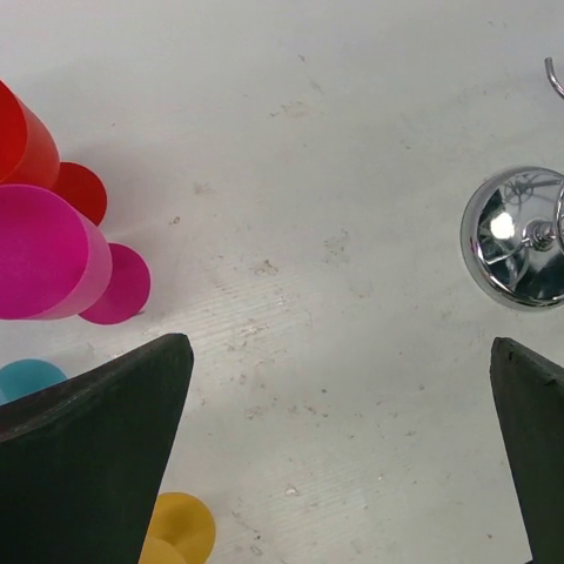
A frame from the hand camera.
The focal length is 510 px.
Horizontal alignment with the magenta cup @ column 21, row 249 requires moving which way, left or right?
left
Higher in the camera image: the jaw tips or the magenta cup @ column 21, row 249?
the magenta cup @ column 21, row 249
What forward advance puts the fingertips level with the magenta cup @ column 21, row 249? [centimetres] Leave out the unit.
13
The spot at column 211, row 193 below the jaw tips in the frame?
no
